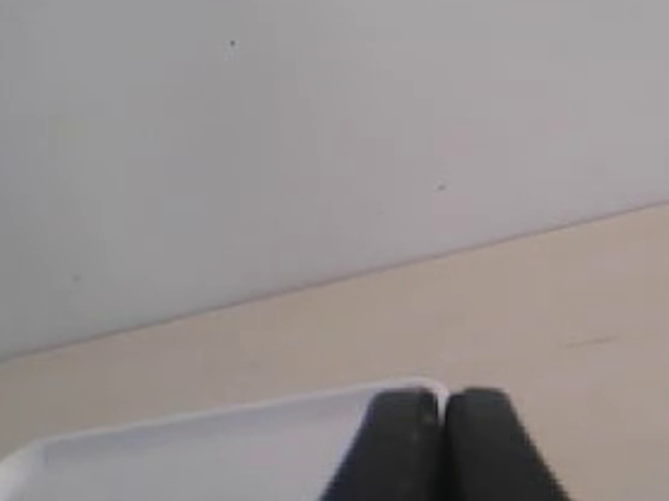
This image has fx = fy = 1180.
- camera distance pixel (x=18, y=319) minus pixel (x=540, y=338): 18.7 centimeters
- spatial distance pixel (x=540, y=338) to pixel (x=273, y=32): 22.2 centimeters
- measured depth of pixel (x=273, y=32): 65.2 centimeters
